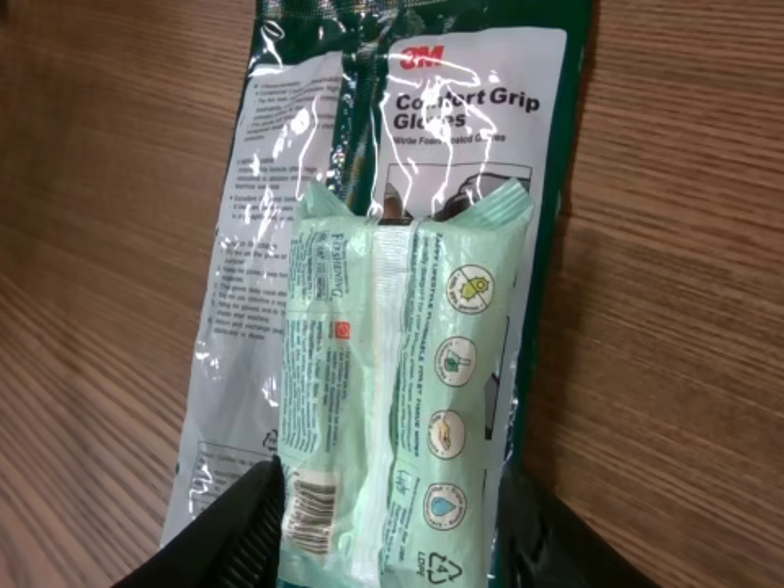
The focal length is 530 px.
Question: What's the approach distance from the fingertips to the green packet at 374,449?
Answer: 2.2 inches

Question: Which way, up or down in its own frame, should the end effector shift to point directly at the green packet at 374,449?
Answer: down

